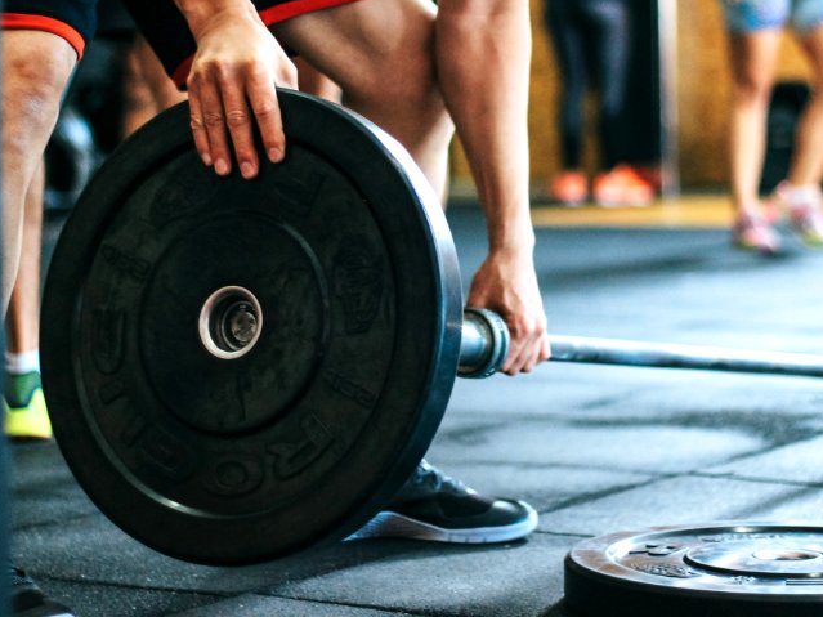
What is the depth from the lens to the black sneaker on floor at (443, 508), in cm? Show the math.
Edge pixels: (366, 522), (535, 529)
Actual size parallel to the image plane ≈ 18.1 cm
Size in the image = √((535 - 366)² + (529 - 522)²) = 169 px
Focal length ≈ 1590 px
Depth = focal length × actual size / size in the image = 1590 × 18.1 / 169 = 170.3 cm
